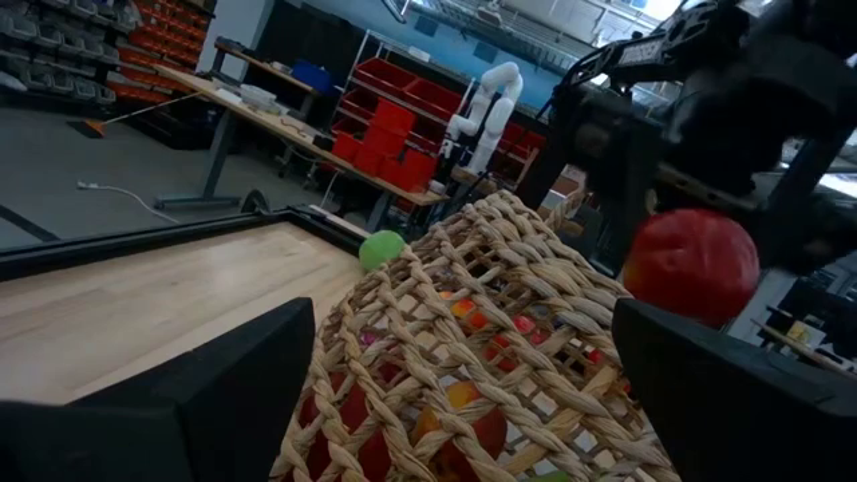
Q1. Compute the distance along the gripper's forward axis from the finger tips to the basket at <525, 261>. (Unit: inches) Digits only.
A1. 3.1

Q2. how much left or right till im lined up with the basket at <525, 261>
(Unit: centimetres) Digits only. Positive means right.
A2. 3.0

